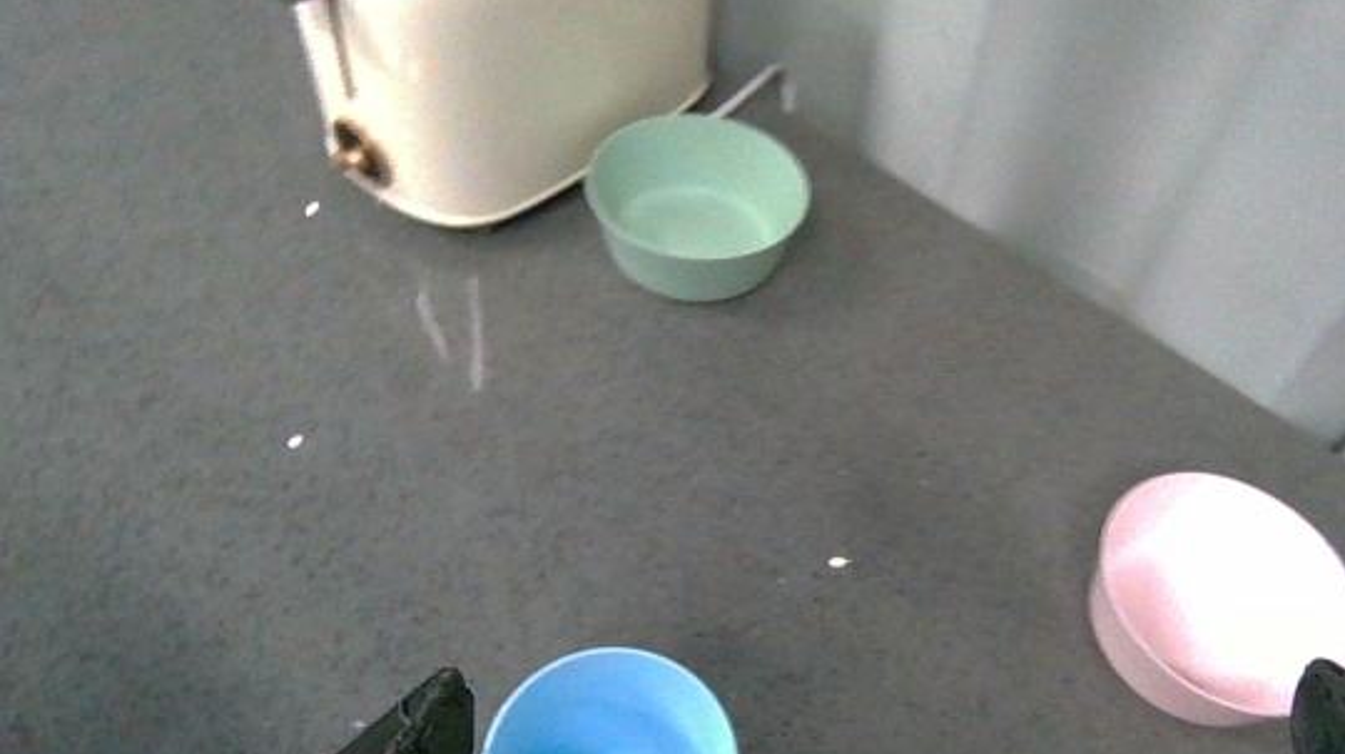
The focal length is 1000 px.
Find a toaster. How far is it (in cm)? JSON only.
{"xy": [494, 11], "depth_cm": 47.4}
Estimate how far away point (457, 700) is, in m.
0.095
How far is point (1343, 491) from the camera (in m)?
0.557
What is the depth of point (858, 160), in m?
0.667
